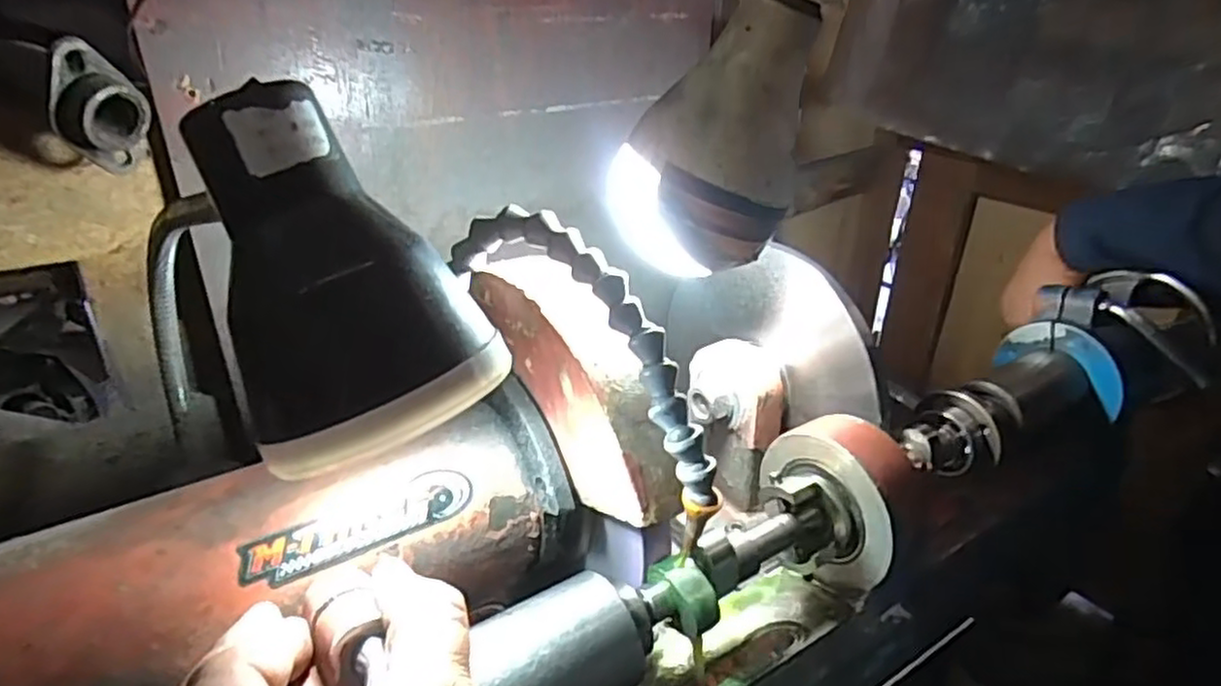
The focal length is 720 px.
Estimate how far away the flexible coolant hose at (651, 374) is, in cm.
29.1
